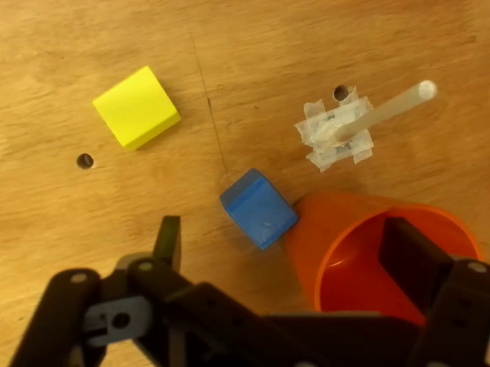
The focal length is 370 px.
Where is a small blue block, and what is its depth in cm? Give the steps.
Pixel: (261, 209)
Edges: (235, 182), (281, 235)
Span in the image = sqrt((281 - 235)^2 + (235 - 182)^2) = 70 px
Physical span: about 4.0 cm
Depth = focal length * physical span / span in the image = 370 * 4.0 / 70 = 21.1 cm
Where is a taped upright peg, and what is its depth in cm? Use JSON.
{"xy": [381, 114], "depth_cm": 16.7}
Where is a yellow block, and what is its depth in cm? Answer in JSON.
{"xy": [136, 109], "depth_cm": 19.0}
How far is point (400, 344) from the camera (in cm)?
8.5
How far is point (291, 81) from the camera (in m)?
0.223
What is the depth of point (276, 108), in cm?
22.6
